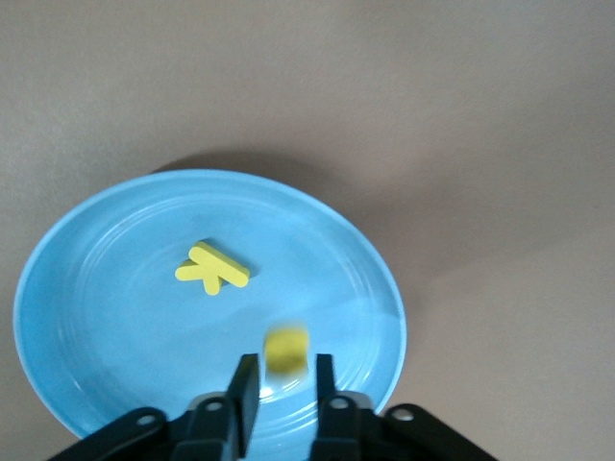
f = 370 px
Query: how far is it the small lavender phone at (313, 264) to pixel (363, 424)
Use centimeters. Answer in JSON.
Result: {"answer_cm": null}
